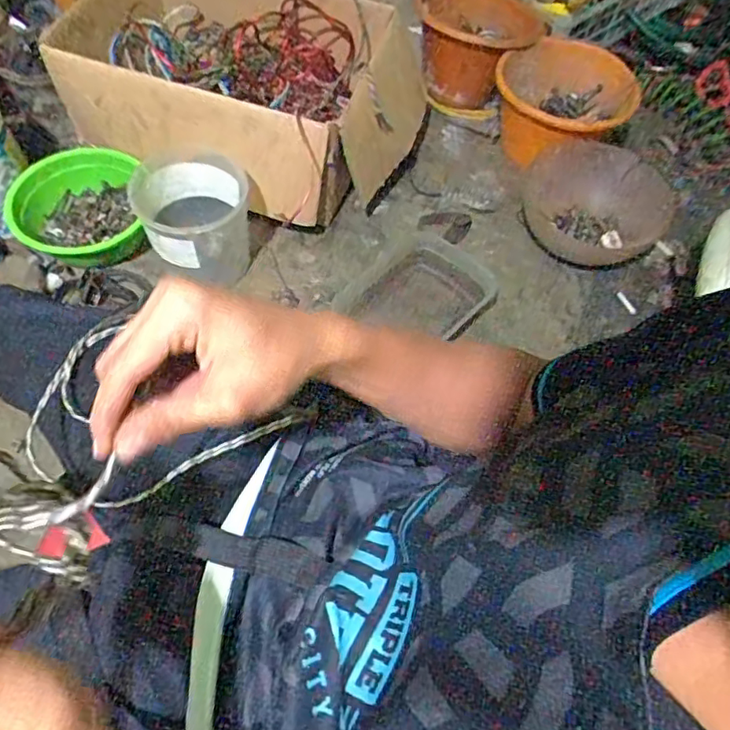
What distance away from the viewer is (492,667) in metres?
0.23

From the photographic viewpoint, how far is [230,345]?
0.910ft

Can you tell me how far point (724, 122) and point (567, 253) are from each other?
0.48 meters

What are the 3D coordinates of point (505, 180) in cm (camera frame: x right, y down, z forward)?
(26.4, -34.6, 107.5)

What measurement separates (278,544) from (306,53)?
94.0cm

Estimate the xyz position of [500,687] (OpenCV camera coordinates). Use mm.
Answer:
(53, 126, 223)

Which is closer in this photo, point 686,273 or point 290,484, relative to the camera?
point 290,484

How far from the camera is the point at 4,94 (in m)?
1.05

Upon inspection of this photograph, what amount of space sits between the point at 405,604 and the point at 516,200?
908 millimetres

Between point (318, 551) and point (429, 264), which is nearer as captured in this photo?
point (318, 551)

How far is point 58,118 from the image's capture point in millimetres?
1081

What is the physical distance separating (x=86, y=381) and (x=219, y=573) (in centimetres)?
23.1

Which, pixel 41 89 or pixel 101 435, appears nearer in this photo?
pixel 101 435

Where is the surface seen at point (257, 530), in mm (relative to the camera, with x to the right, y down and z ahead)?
(-77, 118, 408)

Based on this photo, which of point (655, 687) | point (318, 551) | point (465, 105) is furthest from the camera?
point (465, 105)

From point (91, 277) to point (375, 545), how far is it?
0.76 meters

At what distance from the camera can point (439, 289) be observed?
990mm

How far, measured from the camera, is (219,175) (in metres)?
0.90

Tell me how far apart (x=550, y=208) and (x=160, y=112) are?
0.69m

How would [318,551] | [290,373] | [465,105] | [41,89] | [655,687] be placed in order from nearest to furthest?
[655,687]
[290,373]
[318,551]
[41,89]
[465,105]

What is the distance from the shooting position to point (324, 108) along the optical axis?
1.04 metres

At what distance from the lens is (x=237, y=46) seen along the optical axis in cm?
98.9

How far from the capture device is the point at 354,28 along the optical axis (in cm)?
106.4
